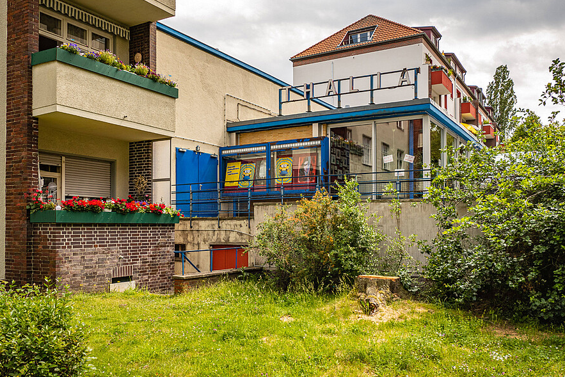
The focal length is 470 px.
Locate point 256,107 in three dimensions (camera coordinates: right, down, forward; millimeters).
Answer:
(-1148, -3618, 21314)

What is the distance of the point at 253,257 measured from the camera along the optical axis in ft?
44.7

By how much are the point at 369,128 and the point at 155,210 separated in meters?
7.53

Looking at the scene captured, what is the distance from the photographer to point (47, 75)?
10.5 m

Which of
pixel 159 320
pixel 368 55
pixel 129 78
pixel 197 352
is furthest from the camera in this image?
pixel 368 55

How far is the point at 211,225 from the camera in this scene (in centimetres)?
1471

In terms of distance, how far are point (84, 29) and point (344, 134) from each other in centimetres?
866

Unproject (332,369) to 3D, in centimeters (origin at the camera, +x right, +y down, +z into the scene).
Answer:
(62, 226, 593)

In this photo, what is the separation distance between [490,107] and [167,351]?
138 feet

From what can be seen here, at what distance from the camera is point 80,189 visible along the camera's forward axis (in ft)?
42.4

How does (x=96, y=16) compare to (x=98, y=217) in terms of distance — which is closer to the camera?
(x=98, y=217)

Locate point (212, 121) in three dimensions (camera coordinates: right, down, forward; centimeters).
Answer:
(-269, -257, 1833)

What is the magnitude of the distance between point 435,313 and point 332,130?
30.7 feet

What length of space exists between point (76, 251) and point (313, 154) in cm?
870

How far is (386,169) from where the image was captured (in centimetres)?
1535

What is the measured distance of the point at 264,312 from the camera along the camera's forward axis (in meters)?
8.75

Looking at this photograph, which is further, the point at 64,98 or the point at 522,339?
the point at 64,98

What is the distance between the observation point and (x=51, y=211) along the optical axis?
10.2 meters

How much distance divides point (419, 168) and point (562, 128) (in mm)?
6181

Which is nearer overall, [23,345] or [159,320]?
[23,345]

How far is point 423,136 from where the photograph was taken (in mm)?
14903

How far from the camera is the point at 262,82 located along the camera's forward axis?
71.9 ft

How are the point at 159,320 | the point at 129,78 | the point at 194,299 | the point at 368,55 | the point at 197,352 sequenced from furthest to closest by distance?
the point at 368,55
the point at 129,78
the point at 194,299
the point at 159,320
the point at 197,352
